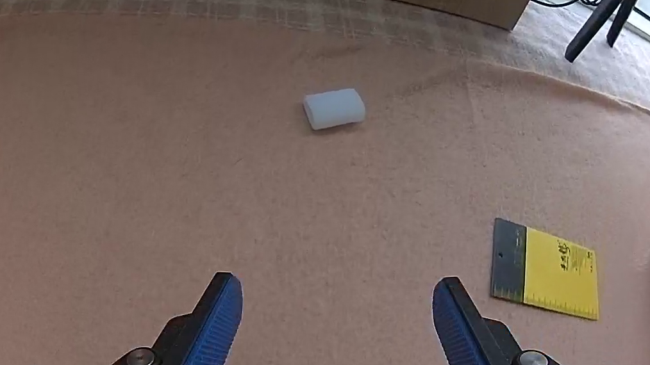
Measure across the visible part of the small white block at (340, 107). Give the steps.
Real size: about 3.2 cm
Endpoints: (306, 114), (363, 103)
Apparent size = sqrt((363 - 306)^2 + (114 - 103)^2) = 58 px
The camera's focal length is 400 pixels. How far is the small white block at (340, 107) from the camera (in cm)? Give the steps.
Distance from the camera = focal length * real size / apparent size = 400 * 3.2 / 58 = 22.1 cm
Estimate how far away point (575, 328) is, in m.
0.20
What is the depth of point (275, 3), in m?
0.25
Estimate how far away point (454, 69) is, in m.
0.26
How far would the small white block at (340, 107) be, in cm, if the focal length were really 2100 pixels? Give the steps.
Distance from the camera = focal length * real size / apparent size = 2100 * 3.2 / 58 = 115.9 cm
